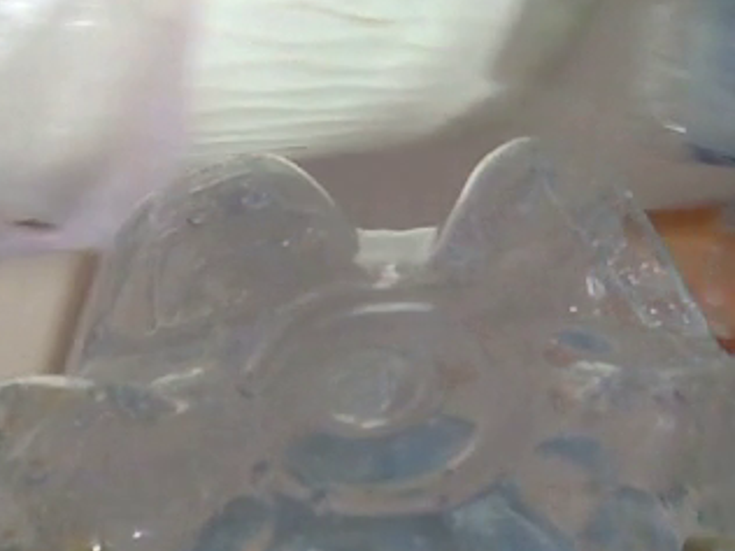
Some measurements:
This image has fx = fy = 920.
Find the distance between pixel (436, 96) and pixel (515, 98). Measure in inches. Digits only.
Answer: 2.1
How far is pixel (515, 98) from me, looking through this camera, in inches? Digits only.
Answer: 15.7
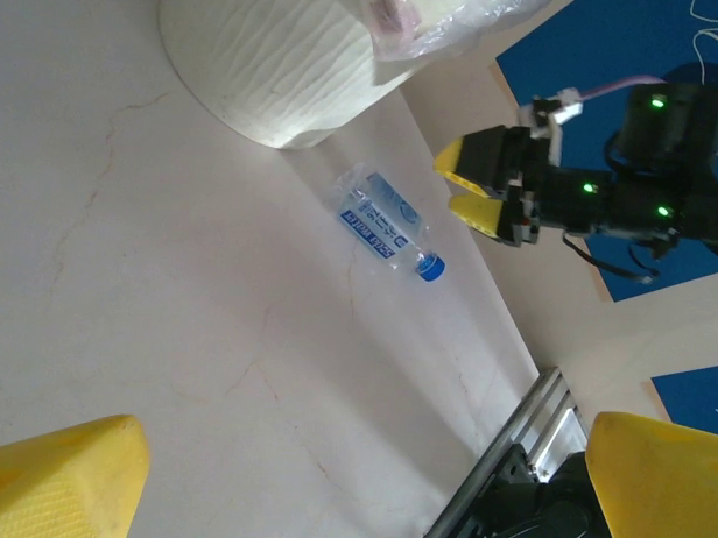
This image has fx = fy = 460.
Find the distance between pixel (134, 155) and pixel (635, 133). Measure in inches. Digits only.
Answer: 16.0
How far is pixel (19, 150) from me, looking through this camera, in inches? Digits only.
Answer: 12.5
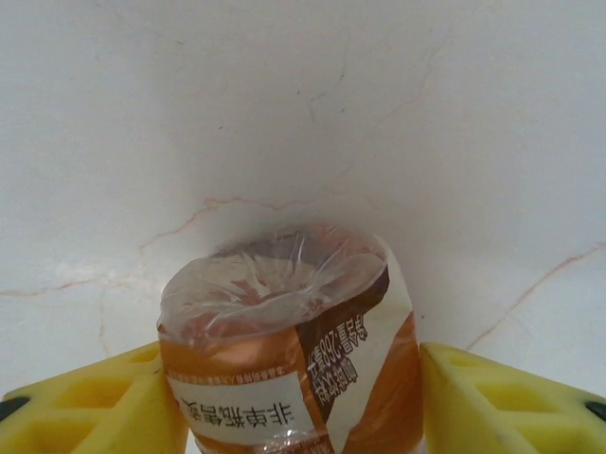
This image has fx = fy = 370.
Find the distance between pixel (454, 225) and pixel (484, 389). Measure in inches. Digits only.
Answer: 2.4
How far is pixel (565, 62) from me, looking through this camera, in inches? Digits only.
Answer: 4.1
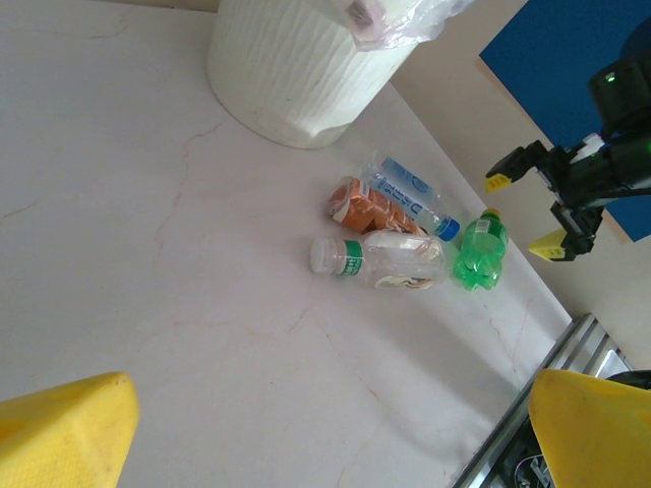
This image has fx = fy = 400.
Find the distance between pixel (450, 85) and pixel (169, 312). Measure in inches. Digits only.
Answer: 27.0
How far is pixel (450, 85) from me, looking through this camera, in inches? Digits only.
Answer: 30.8
